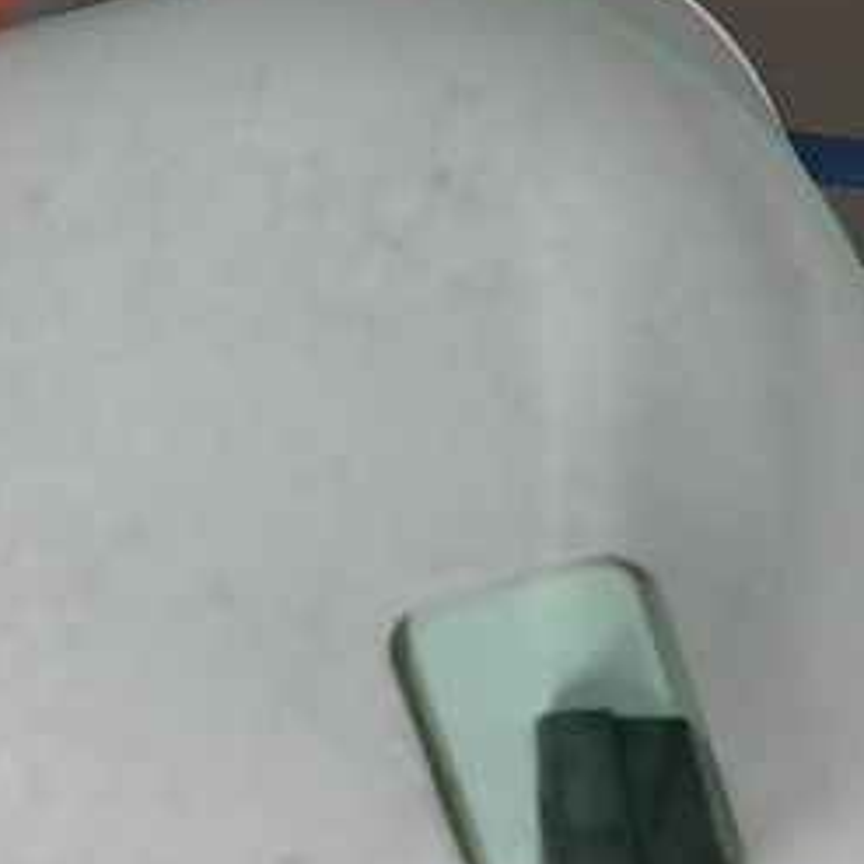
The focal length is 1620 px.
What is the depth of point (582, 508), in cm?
15.2
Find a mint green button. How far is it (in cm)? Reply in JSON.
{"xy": [505, 697], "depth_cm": 15.4}
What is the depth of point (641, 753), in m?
0.15
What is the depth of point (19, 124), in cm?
15.5
